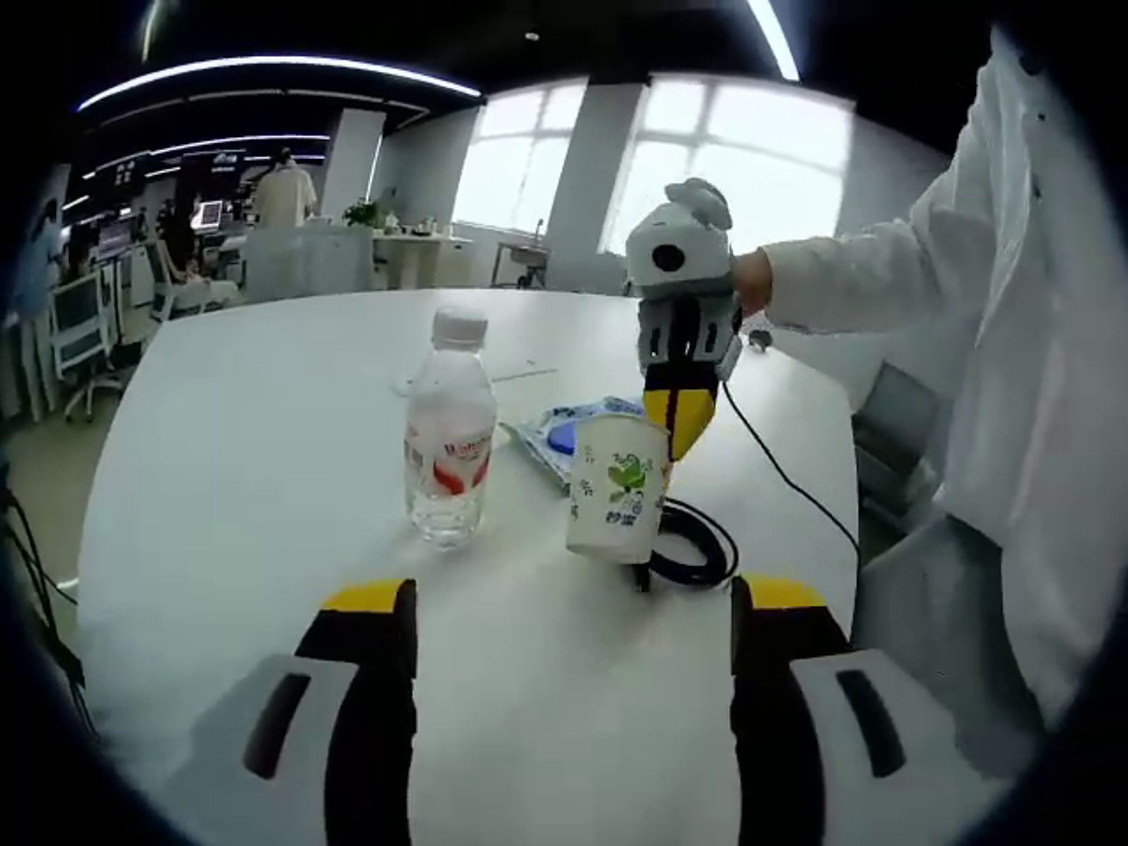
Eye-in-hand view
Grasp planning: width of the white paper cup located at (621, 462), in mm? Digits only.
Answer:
56
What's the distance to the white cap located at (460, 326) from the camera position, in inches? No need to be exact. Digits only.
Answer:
8
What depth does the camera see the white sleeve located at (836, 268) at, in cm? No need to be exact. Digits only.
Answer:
25
